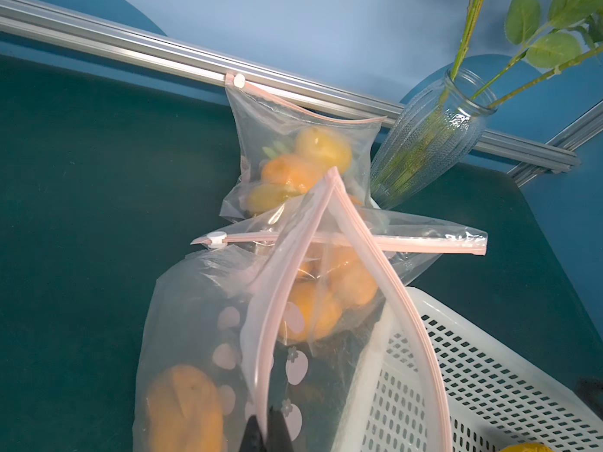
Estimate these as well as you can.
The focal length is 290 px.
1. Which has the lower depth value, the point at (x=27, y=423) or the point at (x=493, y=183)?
point at (x=27, y=423)
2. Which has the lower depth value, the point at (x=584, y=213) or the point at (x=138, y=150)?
point at (x=138, y=150)
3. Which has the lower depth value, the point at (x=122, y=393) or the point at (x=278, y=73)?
point at (x=122, y=393)
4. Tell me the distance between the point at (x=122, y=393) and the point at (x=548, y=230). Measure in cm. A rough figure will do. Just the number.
80
